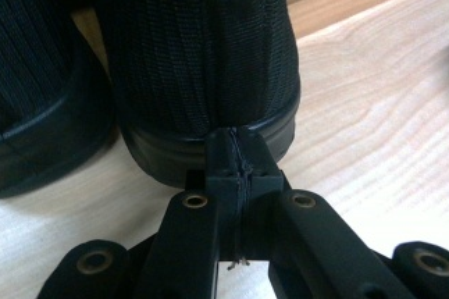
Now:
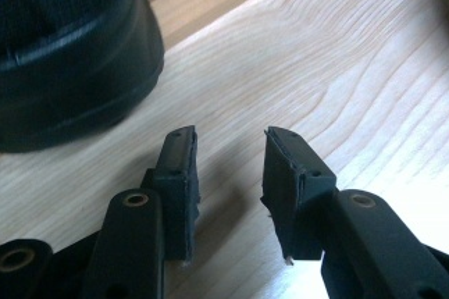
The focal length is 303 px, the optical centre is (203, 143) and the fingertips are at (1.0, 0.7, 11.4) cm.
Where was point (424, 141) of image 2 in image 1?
[440, 158]
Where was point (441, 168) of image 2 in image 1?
out of view
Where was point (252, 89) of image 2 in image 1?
[315, 98]
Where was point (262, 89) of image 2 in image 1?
[322, 99]
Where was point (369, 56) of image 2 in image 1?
[407, 88]
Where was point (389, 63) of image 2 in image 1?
[422, 96]
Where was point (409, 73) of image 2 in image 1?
[436, 106]
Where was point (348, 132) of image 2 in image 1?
[383, 142]
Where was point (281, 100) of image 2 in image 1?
[336, 110]
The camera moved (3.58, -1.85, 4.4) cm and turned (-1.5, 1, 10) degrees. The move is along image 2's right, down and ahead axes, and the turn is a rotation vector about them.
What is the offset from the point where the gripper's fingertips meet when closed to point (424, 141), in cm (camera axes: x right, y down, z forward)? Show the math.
In image 1: (440, 158)
Lens distortion: small
Corrected for the turn = (440, 158) rotated by (1.5, -1, -10) degrees = (430, 110)
Disparity in y = 110 − 141 = -31 px
Pixels from centre = 110 − 143 = -33 px
Depth = (focal length × move down − pixels from centre × move ahead) ÷ disparity = (303 × (-1.85) − (-33) × 4.4) ÷ (-31) = (-560.55 − (-145.2)) ÷ (-31) = -415.35 ÷ (-31) = 13.4 cm
Right of the camera = (x − centre x) × depth ÷ focal length = (424 − 203) × 13.4 ÷ 303 = 9.8 cm
Down from the camera = (y − centre y) × depth ÷ focal length = (141 − 143) × 13.4 ÷ 303 = -0.1 cm
Offset = (right, down, depth) − fingertips = (9.8, -0.1, 13.4) − (1.0, 0.7, 11.4) = (8.8, -0.8, 2.0) cm
Between the fingers? no
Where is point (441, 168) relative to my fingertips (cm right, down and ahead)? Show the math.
In image 1: out of view, so can't triangulate
Depth ≈ 12.4 cm
Right of the camera ≈ 9.9 cm
Down from the camera ≈ 1.1 cm
Offset = (right, down, depth) − fingertips = (9.9, 1.1, 12.4) − (1.0, 0.7, 11.4) = (8.9, 0.4, 1.0) cm
Between the fingers? no
